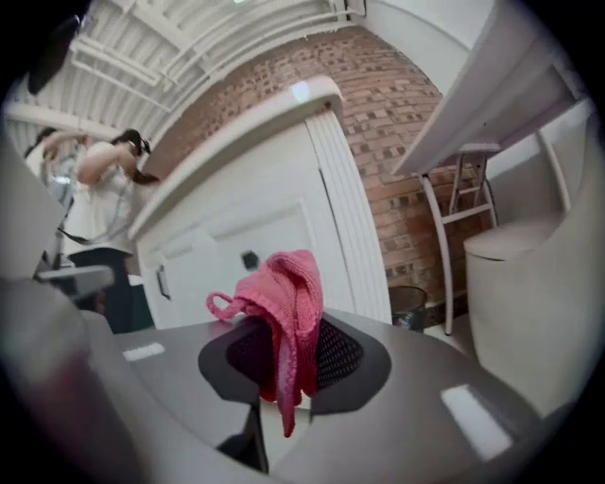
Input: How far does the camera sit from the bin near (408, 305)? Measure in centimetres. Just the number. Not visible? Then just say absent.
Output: 51.6
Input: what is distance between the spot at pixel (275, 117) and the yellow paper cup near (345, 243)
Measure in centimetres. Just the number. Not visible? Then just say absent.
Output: absent
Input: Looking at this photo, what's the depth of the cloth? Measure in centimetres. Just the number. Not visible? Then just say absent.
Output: 7.6
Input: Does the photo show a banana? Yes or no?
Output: No
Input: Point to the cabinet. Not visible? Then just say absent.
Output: (256, 218)
